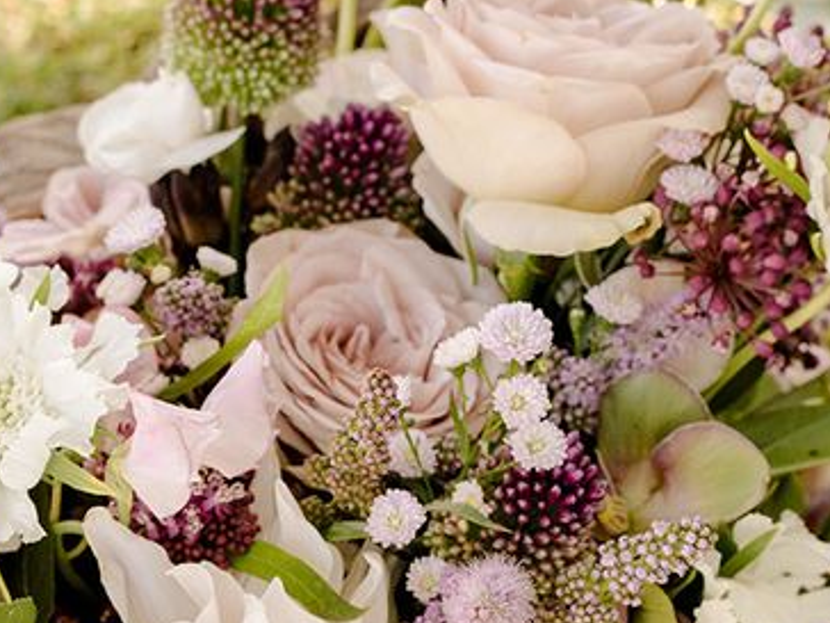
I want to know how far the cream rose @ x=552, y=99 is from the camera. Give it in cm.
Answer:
59.1 cm.
